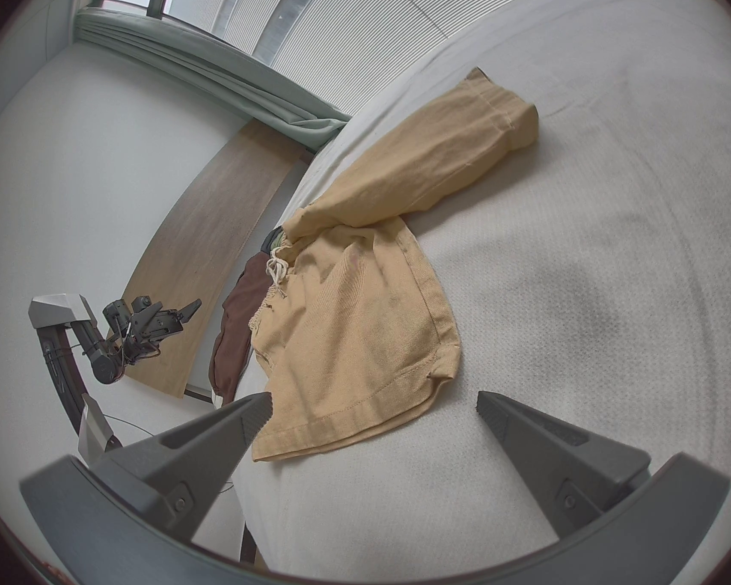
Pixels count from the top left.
the spot at pixel (418, 440) camera distance (m): 0.102
sensor-to-spot at pixel (377, 403) distance (m): 0.130
nearer to lens (the spot at pixel (224, 330) / the spot at pixel (358, 256)): spot at pixel (358, 256)
the spot at pixel (556, 318) depth (m): 0.074
farther from camera (the spot at pixel (198, 225) vs the spot at pixel (358, 485)): spot at pixel (198, 225)
point-to-point distance the spot at pixel (358, 485)–the spot at pixel (418, 440) (m): 0.055
